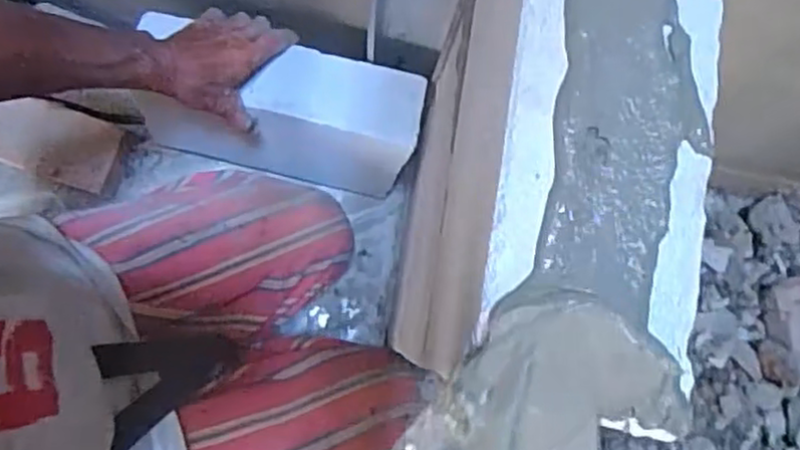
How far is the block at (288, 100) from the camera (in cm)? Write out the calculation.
Endpoints: (134, 92), (409, 158)
Real span ≈ 31.5 cm
Span in the image = sqrt((409 - 134)^2 + (158 - 92)^2) = 283 px
Focal length ≈ 700 px
Distance from the camera = focal length * real span / span in the image = 700 * 31.5 / 283 = 77.9 cm
